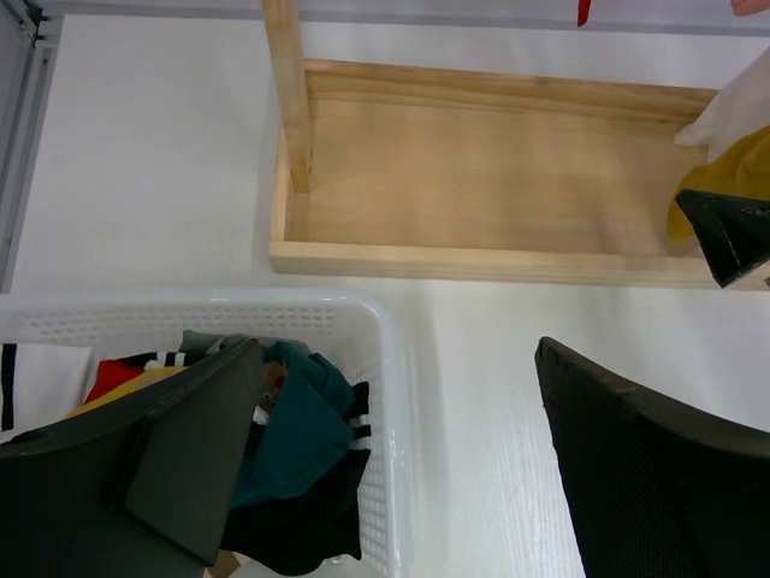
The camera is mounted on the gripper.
* **remaining stroke from fingertips to the base tray at 481,181:** 36.5 cm
* **left or right from the gripper to the base tray at 481,181:** right
